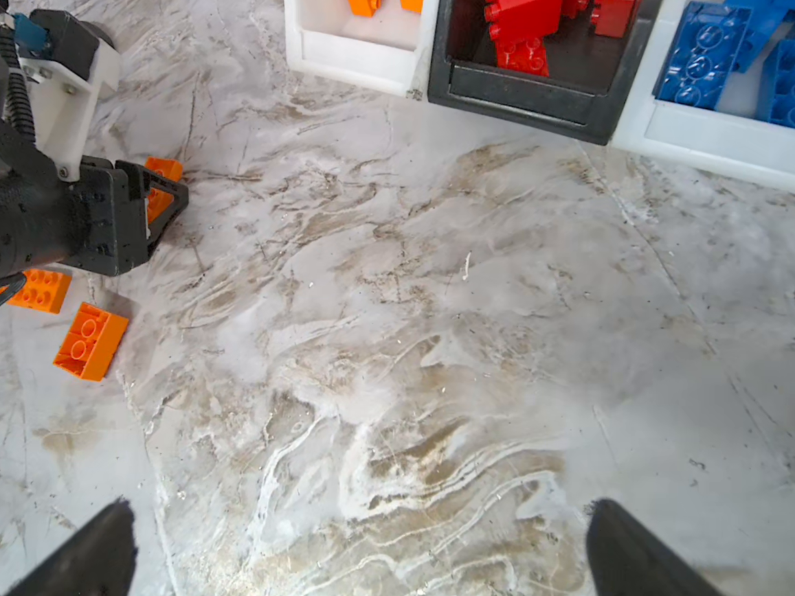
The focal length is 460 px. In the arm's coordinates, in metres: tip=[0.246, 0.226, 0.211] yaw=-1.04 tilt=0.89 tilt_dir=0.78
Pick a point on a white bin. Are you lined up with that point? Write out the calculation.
White bin: at (736, 152)
Spot straight below the gripper: (456, 487)
Gap right in the picture ~ 0.167 m
Gap up in the picture ~ 0.158 m
Picture right, in the arm's axes = (cos(yaw), sin(yaw)) = (cos(-1.04), sin(-1.04)) = (0.506, -0.862)
Picture up, in the arm's axes = (-sin(yaw), cos(yaw)) = (0.862, 0.506)
Move = gap right * picture right + gap up * picture up = 0.167 * (0.506, -0.862) + 0.158 * (0.862, 0.506) = (0.221, -0.064) m
Goal = tip + move = (0.246, 0.226) + (0.221, -0.064) = (0.467, 0.162) m
Distance to move = sqrt(0.221**2 + (-0.064)**2) = 0.230 m
Lined up (within 0.02 m)? 0.230 >= 0.02, so no
